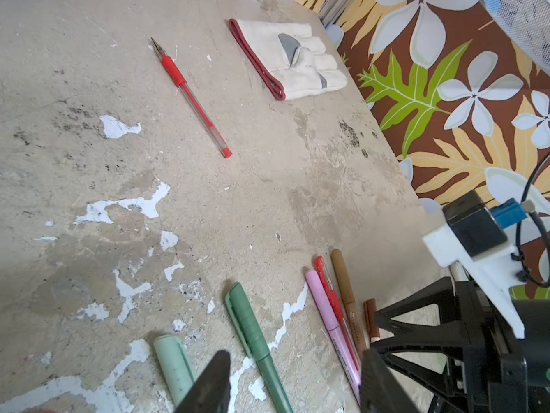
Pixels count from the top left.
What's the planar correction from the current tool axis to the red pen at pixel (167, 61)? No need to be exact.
In the wrist camera view, aligning the jaws with the red pen at pixel (167, 61) takes a move of 0.13m left and 0.09m up.
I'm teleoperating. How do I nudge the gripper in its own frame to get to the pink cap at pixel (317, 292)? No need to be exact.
Measured from the fingertips in the tool frame, the pink cap at pixel (317, 292) lies 0.03m right, 0.11m down and 0.16m forward.
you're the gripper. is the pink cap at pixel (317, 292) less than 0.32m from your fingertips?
Yes.
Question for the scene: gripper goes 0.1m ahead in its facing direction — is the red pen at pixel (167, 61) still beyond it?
Yes.
